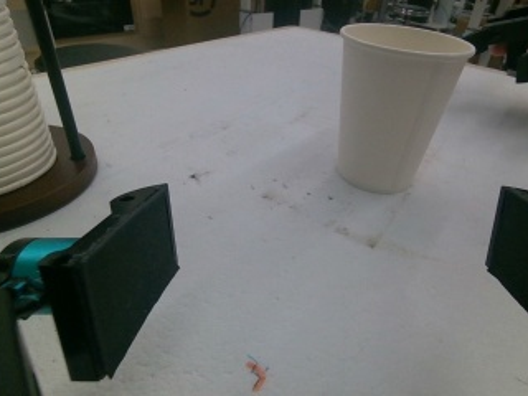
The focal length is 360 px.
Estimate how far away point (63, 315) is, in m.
0.062
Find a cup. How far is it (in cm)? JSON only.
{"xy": [405, 61], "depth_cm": 17.9}
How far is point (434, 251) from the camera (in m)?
0.195
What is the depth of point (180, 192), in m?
0.216
